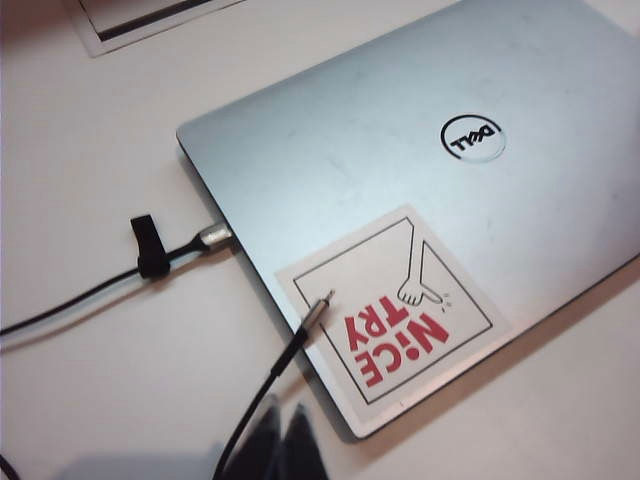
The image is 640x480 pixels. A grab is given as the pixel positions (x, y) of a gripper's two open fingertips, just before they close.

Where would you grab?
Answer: [[292, 300], [339, 331]]

